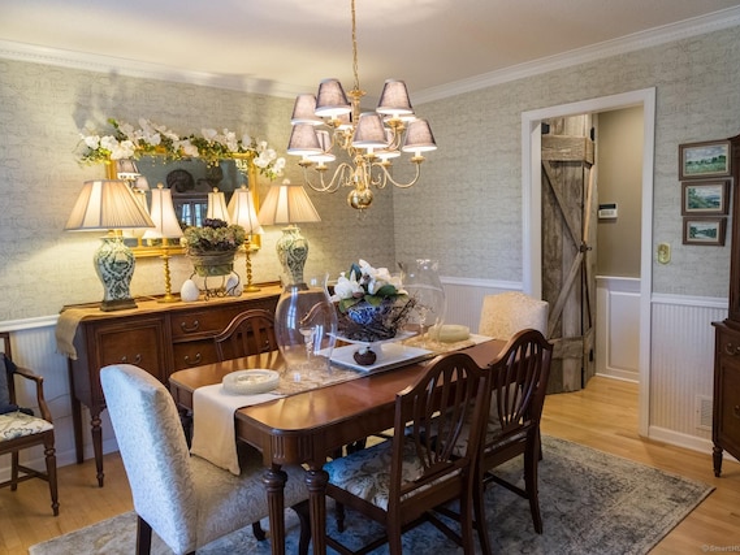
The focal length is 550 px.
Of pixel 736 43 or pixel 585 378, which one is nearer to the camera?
pixel 736 43

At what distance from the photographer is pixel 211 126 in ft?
13.1

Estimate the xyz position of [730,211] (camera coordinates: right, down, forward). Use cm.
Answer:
(203, -37, 312)

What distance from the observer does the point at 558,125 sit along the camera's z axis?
4.39 metres

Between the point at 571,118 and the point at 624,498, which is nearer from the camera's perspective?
the point at 624,498

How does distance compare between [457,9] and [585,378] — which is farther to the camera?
[585,378]

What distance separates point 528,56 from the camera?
3.77 m

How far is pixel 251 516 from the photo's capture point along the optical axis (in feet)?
6.61

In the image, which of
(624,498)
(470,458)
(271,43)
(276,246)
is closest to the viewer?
(470,458)

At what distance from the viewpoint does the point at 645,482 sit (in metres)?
2.95

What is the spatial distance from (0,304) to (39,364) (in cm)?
42

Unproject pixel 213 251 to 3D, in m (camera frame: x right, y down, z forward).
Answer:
(-1.01, -0.17, 3.58)

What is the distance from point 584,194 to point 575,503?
2.71m

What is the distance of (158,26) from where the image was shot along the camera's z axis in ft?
9.78

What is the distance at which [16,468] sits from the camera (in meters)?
3.09

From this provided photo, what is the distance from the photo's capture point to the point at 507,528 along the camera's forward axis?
2.57 meters

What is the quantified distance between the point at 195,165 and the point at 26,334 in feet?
4.93

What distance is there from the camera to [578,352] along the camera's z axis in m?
4.52

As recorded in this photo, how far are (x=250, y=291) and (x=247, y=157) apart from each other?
100 cm

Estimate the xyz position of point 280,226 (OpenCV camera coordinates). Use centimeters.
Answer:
(-71, -40, 438)

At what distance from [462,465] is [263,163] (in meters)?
2.73

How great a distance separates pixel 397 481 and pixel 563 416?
248 cm

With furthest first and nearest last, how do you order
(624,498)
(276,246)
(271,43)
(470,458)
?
(276,246), (271,43), (624,498), (470,458)
